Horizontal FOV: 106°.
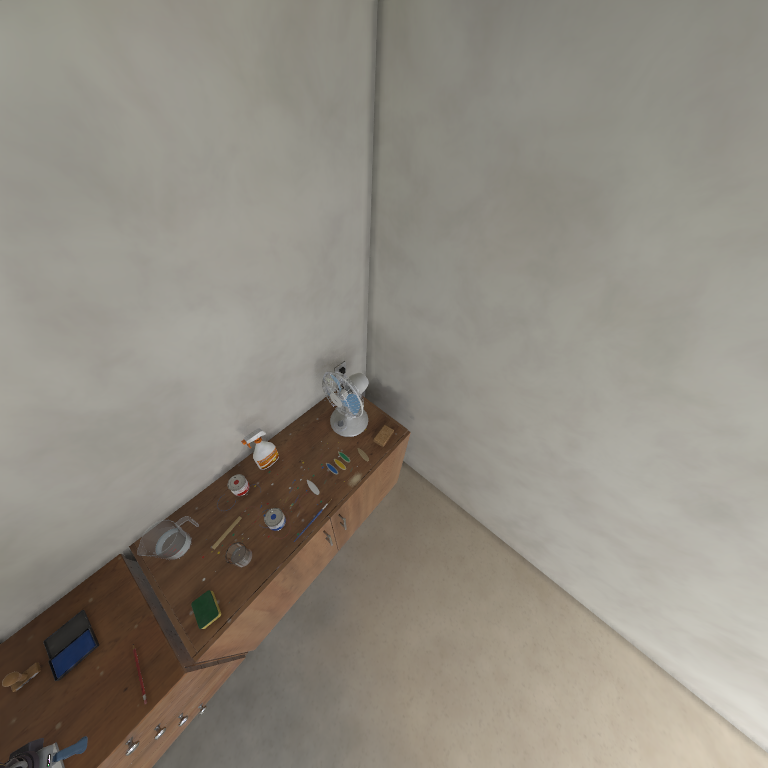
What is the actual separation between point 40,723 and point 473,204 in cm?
204.4

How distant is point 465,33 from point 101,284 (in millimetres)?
1073

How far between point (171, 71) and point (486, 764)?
8.875 feet

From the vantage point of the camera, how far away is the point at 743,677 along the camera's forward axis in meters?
1.27

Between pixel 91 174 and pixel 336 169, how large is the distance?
656mm

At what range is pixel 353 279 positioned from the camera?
132.8cm

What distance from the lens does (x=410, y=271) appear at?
1.22 m

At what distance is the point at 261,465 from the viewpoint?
4.388ft

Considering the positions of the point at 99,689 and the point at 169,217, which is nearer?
the point at 169,217

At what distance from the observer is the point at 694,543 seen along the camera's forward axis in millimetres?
1065

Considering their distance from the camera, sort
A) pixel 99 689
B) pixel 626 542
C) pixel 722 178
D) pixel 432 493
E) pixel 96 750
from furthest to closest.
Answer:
pixel 432 493 → pixel 626 542 → pixel 99 689 → pixel 96 750 → pixel 722 178

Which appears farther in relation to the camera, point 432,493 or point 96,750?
point 432,493

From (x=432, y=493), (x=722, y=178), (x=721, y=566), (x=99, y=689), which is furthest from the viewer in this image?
(x=432, y=493)

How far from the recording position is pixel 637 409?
935 millimetres

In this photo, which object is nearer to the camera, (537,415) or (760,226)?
(760,226)

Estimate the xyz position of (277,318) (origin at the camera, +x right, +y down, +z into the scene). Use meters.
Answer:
(-0.414, -0.255, 1.107)

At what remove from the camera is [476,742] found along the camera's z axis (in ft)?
4.56

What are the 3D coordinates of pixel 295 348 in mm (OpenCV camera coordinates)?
(-396, -159, 1275)

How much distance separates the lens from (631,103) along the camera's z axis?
60.5cm

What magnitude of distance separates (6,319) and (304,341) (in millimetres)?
827

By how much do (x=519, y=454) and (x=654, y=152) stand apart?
3.816 feet

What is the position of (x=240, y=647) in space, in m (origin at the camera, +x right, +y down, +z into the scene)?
(-0.632, 1.160, 1.253)

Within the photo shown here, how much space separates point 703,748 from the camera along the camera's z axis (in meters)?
1.43
